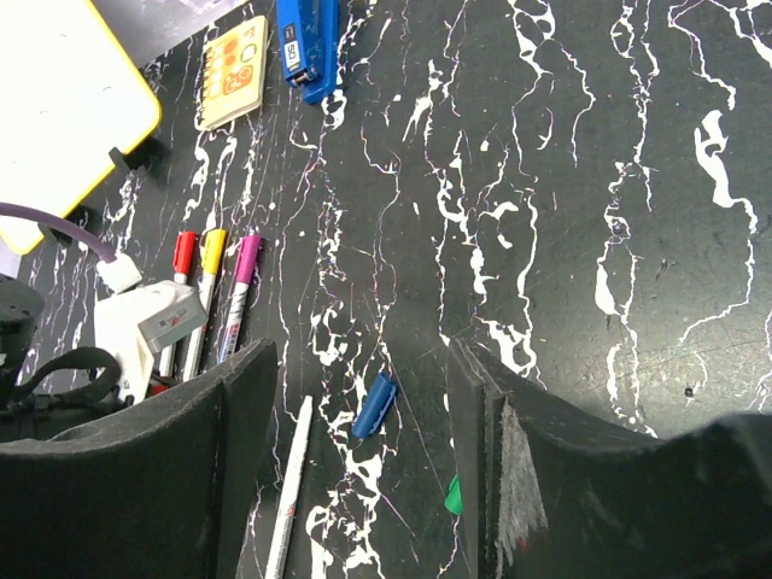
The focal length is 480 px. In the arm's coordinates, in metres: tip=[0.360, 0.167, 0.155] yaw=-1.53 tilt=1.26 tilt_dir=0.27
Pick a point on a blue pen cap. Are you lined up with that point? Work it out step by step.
Blue pen cap: at (381, 395)
Where the gripper would land if lowered straight down: (510, 388)
Gap right in the picture ≈ -0.078 m
Gap up in the picture ≈ 0.000 m
Picture right, in the arm's axes = (cos(yaw), sin(yaw)) = (cos(-1.53), sin(-1.53)) = (0.041, -0.999)
Picture up, in the arm's axes = (-sin(yaw), cos(yaw)) = (0.999, 0.041)
Move = gap right × picture right + gap up × picture up = -0.078 × (0.041, -0.999) + 0.000 × (0.999, 0.041) = (-0.003, 0.078) m
New position = tip + move = (0.360, 0.167) + (-0.003, 0.078) = (0.357, 0.245) m
Length of the move = √((-0.003)² + 0.078²) = 0.078 m
Lined up (within 0.02 m)? 0.078 ≥ 0.02, so no
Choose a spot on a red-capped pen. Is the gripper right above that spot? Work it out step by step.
Red-capped pen: at (186, 241)
Where the gripper would land if lowered straight down: (510, 388)
Gap right in the picture ≈ -0.291 m
Gap up in the picture ≈ 0.152 m
Picture right, in the arm's axes = (cos(yaw), sin(yaw)) = (cos(-1.53), sin(-1.53)) = (0.041, -0.999)
Picture up, in the arm's axes = (-sin(yaw), cos(yaw)) = (0.999, 0.041)
Move = gap right × picture right + gap up × picture up = -0.291 × (0.041, -0.999) + 0.152 × (0.999, 0.041) = (0.140, 0.297) m
New position = tip + move = (0.360, 0.167) + (0.140, 0.297) = (0.500, 0.464) m
Length of the move = √(0.140² + 0.297²) = 0.328 m
Lined up (within 0.02 m)? 0.328 ≥ 0.02, so no
